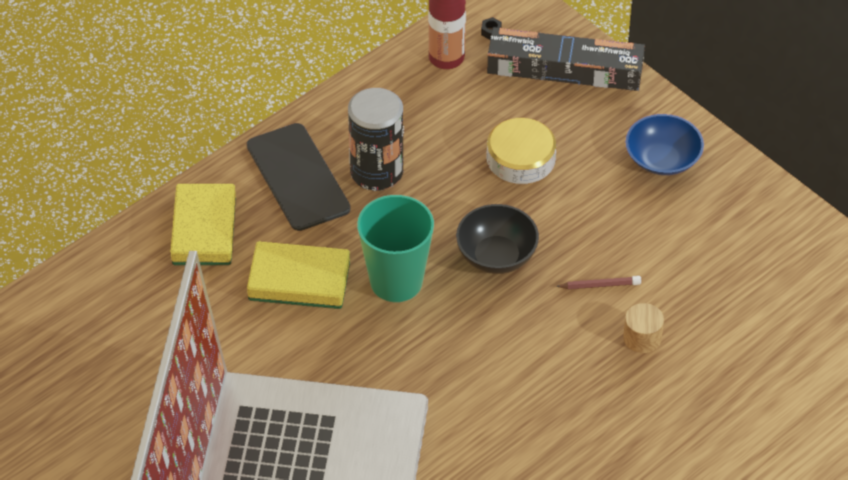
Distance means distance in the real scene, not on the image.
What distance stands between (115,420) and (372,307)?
333 mm

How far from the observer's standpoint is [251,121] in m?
4.355

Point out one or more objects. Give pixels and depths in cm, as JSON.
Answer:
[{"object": "cup", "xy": [395, 245], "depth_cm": 299.2}, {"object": "can", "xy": [376, 139], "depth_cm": 300.7}]

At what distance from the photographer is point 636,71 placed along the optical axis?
3163 millimetres

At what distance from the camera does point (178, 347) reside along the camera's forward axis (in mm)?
2673

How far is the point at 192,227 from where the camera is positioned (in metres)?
3.016

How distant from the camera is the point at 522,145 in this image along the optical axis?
3.086 meters

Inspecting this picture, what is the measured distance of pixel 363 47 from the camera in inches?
175.87

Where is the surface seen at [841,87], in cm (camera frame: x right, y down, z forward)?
(56.0, -20.4, 337.6)

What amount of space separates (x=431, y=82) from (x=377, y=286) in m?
0.356

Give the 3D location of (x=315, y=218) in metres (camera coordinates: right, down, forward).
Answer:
(-0.131, -0.026, 3.047)

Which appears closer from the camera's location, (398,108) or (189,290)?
(189,290)

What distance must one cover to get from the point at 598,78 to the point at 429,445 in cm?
59.2

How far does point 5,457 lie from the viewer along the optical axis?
9.300ft

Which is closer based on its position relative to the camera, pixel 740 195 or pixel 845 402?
pixel 845 402

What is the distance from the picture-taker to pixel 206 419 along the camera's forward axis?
2809mm

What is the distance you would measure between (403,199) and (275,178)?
8.58 inches

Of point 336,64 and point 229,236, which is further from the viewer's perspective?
point 336,64
